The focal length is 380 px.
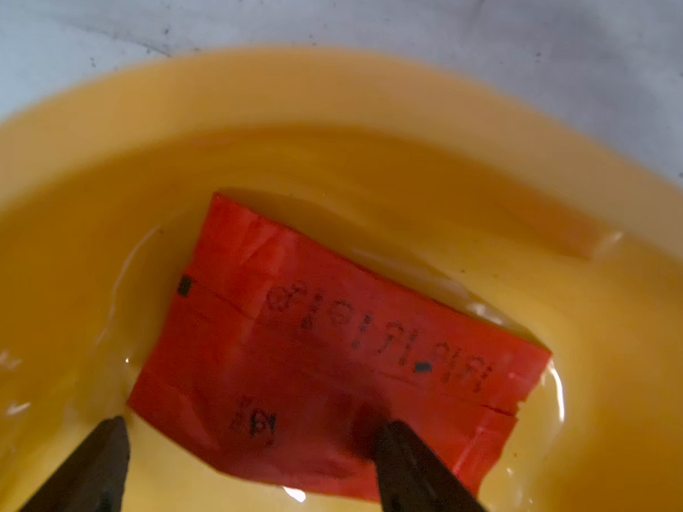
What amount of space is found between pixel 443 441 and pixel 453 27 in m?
0.100

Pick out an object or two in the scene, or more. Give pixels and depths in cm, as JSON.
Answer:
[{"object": "flat creased red sachet", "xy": [309, 340], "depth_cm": 8.9}]

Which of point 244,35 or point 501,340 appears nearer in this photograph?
point 244,35

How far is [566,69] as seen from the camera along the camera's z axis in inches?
4.36

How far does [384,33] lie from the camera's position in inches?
3.67

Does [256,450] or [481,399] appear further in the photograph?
[481,399]

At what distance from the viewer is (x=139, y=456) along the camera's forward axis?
0.317 ft

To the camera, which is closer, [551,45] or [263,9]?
[263,9]

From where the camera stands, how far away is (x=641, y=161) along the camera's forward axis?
0.409 ft

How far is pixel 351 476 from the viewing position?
0.331 feet

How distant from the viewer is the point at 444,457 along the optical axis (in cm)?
11.5

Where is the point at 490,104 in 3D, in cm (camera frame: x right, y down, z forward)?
(3.7, -3.7, 10.7)

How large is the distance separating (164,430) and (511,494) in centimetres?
10.7

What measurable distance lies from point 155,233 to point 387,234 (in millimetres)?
60

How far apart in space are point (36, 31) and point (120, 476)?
0.325 feet

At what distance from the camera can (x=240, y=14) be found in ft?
0.267

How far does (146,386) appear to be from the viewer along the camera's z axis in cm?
8.6

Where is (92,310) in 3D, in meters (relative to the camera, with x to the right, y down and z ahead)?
(-0.062, 0.013, 0.084)
